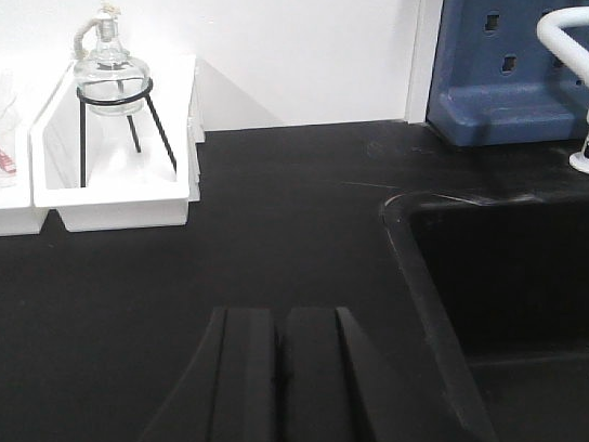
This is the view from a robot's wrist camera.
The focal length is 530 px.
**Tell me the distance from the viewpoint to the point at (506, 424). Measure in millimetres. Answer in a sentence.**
The point at (506, 424) is at a depth of 698 mm.

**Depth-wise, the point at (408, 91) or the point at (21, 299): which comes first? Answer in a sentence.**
Comparing the point at (408, 91) and the point at (21, 299), the smaller distance from the camera belongs to the point at (21, 299).

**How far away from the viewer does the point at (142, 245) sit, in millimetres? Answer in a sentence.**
From the viewpoint of this photo, the point at (142, 245) is 562 mm away.

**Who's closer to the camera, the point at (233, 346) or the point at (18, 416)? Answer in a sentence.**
The point at (233, 346) and the point at (18, 416) differ in depth, and the closer of them is the point at (233, 346).

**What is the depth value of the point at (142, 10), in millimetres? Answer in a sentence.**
The point at (142, 10) lies at roughly 647 mm from the camera.

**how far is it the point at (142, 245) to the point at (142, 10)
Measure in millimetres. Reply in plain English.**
Straight-line distance, the point at (142, 245) to the point at (142, 10): 295 mm.

